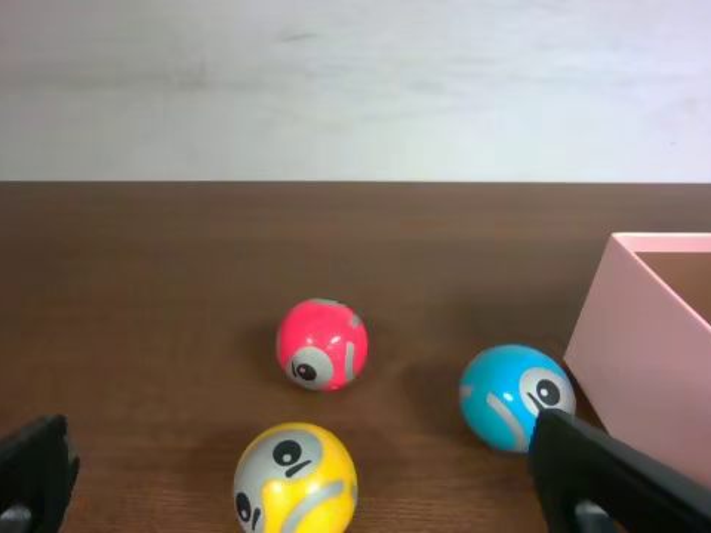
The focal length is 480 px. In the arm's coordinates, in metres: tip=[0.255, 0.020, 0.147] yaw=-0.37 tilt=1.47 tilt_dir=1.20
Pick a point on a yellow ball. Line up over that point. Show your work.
Yellow ball: at (296, 475)
Spot straight below the gripper: below the picture
Offset right in the picture ≈ -0.005 m
Offset up in the picture ≈ 0.062 m
Picture right, in the arm's axes = (cos(yaw), sin(yaw)) = (cos(-0.37), sin(-0.37)) = (0.932, -0.362)
Picture up, in the arm's axes = (-sin(yaw), cos(yaw)) = (0.362, 0.932)
Move = offset right × picture right + offset up × picture up = -0.005 × (0.932, -0.362) + 0.062 × (0.362, 0.932) = (0.018, 0.060) m
Target = tip + move = (0.255, 0.020) + (0.018, 0.060) = (0.273, 0.080) m
Distance to move = √(0.018² + 0.060²) = 0.063 m
Lined up already (within 0.02 m)? 0.063 ≥ 0.02, so no
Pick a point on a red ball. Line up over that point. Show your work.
Red ball: at (323, 335)
Spot straight below the gripper: below the picture
Offset right in the picture ≈ 0.009 m
Offset up in the picture ≈ 0.161 m
Picture right, in the arm's axes = (cos(yaw), sin(yaw)) = (cos(-0.37), sin(-0.37)) = (0.932, -0.362)
Picture up, in the arm's axes = (-sin(yaw), cos(yaw)) = (0.362, 0.932)
Move = offset right × picture right + offset up × picture up = 0.009 × (0.932, -0.362) + 0.161 × (0.362, 0.932) = (0.067, 0.147) m
Target = tip + move = (0.255, 0.020) + (0.067, 0.147) = (0.322, 0.167) m
Distance to move = √(0.067² + 0.147²) = 0.162 m
Lined up already (within 0.02 m)? 0.162 ≥ 0.02, so no
